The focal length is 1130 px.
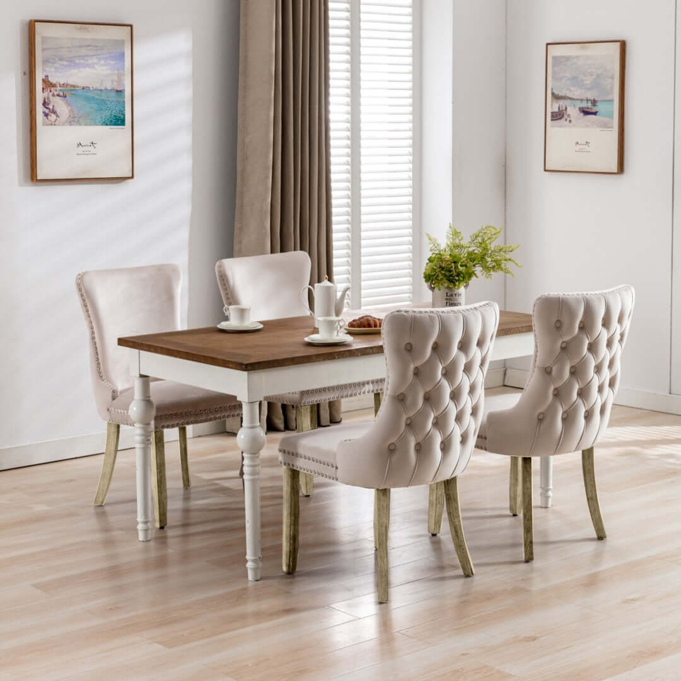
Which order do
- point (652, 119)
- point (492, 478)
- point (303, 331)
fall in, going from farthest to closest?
1. point (652, 119)
2. point (492, 478)
3. point (303, 331)

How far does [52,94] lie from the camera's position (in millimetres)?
4992

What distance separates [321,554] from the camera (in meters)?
3.96

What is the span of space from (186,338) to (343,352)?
0.64m

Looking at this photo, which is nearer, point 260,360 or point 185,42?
point 260,360

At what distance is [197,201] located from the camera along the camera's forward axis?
559cm

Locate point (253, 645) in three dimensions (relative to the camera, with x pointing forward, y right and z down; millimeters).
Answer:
(3164, -243, 855)

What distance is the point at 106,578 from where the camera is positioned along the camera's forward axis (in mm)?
3719

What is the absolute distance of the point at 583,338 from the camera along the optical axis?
12.2 feet

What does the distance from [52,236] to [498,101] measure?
2.96 meters

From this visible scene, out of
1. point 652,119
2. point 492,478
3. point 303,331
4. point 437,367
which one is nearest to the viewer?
point 437,367

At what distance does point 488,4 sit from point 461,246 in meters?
2.89

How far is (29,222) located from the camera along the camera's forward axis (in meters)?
5.02

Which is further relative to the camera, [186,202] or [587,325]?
[186,202]

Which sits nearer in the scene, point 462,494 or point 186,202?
point 462,494

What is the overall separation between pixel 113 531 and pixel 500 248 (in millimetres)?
1788

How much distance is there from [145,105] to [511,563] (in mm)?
2821

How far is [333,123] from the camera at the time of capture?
20.2ft

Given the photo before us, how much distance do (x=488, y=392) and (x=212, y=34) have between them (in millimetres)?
2677

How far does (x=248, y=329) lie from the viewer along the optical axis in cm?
417

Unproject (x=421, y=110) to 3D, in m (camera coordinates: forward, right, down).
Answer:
(6.65, 0.48, -1.35)

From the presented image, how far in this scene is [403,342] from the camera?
3311 mm

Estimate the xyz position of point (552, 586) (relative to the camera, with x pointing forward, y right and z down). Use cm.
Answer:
(362, 68, 79)
